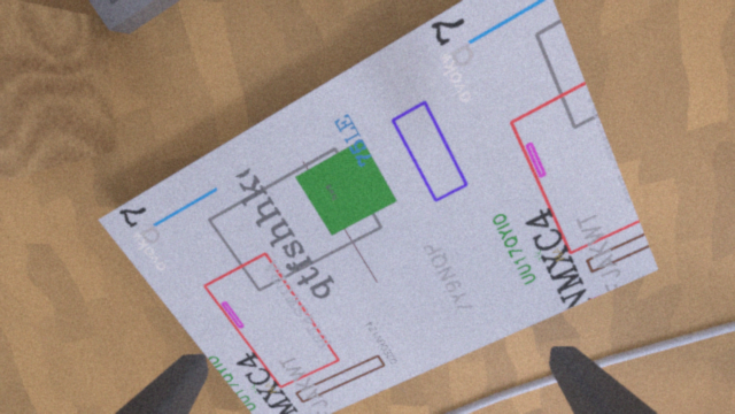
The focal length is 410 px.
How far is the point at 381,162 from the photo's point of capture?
18.4 centimetres

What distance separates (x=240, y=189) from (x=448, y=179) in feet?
0.31

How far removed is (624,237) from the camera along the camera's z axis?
0.628 ft

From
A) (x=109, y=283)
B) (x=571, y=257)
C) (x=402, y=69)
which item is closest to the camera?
(x=402, y=69)

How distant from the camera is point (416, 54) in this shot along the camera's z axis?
16.9 cm

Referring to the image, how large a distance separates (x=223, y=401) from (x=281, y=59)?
0.20 meters

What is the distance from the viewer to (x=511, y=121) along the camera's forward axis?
0.579ft

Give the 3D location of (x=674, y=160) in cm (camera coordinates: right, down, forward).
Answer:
(14.8, -2.2, 19.8)

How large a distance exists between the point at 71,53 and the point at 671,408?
35.9cm

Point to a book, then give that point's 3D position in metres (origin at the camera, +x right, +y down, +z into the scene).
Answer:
(394, 215), at (0.013, 0.004, 0.191)

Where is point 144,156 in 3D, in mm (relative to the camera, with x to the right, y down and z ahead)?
(-111, -25, 205)

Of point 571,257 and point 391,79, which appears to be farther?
point 571,257

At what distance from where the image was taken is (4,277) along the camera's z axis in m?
0.23

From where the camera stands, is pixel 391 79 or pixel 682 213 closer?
pixel 391 79

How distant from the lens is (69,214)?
21.5 centimetres

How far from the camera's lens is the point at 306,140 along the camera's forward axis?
18.1 centimetres

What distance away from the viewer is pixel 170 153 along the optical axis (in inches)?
8.03

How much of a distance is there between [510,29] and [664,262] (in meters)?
0.15
